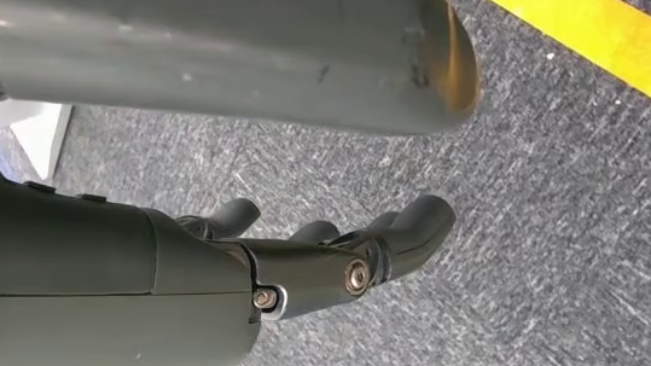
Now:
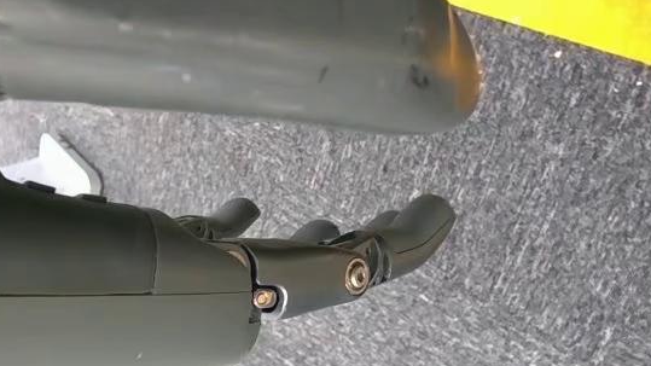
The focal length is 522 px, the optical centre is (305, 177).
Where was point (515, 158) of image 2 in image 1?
[486, 147]
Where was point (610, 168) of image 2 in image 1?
[571, 176]
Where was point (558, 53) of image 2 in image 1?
[551, 55]
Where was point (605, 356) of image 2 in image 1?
[524, 343]
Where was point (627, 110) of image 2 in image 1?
[600, 125]
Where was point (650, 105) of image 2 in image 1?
[622, 125]
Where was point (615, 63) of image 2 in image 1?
[601, 77]
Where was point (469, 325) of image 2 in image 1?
[410, 292]
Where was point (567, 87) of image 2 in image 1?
[550, 90]
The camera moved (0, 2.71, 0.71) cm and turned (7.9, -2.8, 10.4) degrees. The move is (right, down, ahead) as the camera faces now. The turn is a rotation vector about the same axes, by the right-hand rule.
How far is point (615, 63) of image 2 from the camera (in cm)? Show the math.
In image 1: (601, 77)
Lens distortion: small
Corrected for the turn = (601, 77) rotated by (-7.9, 2.8, -10.4) degrees = (611, 94)
Parallax in y = 94 − 63 = 31 px
Pixels from centre = 94 − 177 = -83 px
Depth = (focal length × move down − pixels from centre × move ahead) ÷ parallax = (522 × 2.71 − (-83) × 0.71) ÷ 31 = (1414.62 − (-58.93)) ÷ 31 = 1473.55 ÷ 31 = 47.5 cm
